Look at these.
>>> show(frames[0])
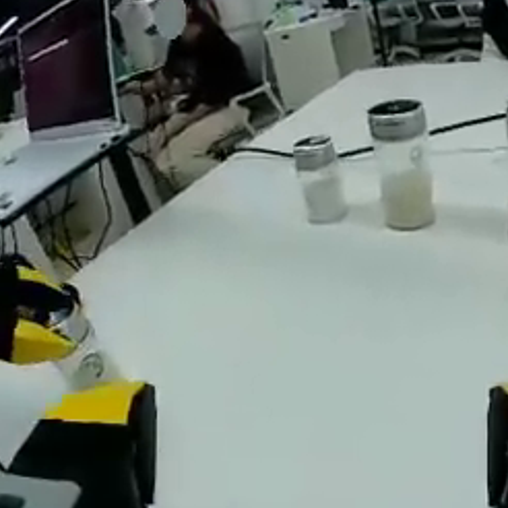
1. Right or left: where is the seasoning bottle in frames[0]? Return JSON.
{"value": "right"}
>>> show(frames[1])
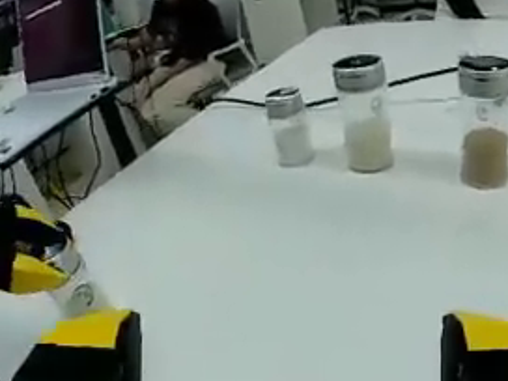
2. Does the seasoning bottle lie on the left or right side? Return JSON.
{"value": "right"}
